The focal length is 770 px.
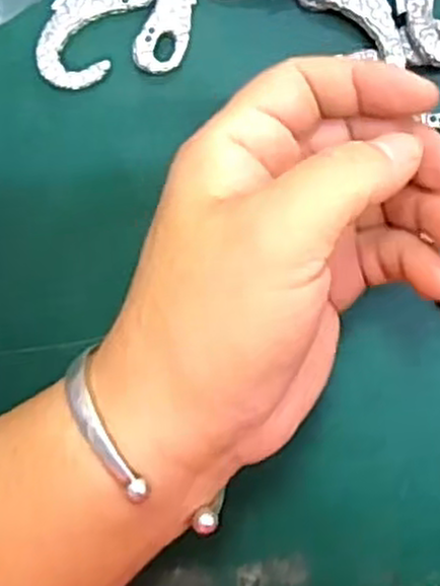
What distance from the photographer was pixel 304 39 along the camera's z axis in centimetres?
25.9

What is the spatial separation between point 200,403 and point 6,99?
0.437ft

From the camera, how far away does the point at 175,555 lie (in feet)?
0.91

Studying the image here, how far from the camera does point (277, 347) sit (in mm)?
189

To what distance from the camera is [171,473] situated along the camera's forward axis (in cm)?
20.2

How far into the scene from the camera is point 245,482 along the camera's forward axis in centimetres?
27.1

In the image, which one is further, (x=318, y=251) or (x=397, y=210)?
(x=397, y=210)

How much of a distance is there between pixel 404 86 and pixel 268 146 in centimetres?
4.3

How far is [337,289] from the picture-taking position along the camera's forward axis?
23.6 cm

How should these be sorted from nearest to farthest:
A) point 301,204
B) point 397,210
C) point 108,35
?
1. point 301,204
2. point 397,210
3. point 108,35

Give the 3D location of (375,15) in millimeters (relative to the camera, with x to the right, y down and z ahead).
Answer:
(52, -92, 243)

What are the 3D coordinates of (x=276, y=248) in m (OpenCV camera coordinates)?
(0.013, -0.011, 0.182)

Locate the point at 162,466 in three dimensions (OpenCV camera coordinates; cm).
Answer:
(-1.3, 4.1, 20.0)

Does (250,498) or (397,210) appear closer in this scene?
(397,210)

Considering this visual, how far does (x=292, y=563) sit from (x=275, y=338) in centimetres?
11.6

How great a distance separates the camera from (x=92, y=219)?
272 millimetres

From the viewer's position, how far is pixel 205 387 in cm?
19.0

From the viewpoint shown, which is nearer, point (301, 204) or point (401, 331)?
point (301, 204)

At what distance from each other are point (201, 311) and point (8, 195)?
0.11 meters

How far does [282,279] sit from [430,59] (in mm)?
109

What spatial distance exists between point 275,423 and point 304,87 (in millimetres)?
93

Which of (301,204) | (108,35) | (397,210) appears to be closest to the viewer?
(301,204)

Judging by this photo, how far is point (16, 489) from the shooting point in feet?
0.67
